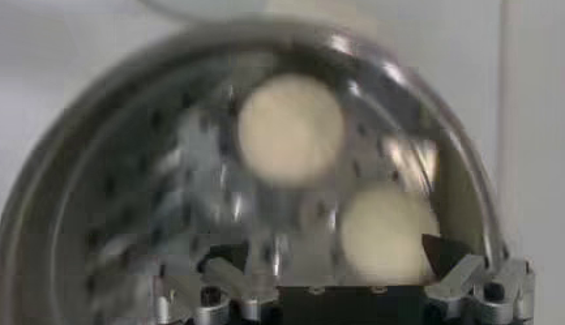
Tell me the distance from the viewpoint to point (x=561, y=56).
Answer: 53.8 centimeters
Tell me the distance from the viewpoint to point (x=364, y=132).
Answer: 32.2 centimeters
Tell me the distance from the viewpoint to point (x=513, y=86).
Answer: 52.3 centimeters
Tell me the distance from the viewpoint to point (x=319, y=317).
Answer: 15.0 centimeters
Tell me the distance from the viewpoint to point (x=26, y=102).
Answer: 44.2 centimeters
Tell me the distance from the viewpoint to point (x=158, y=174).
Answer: 31.0 centimeters
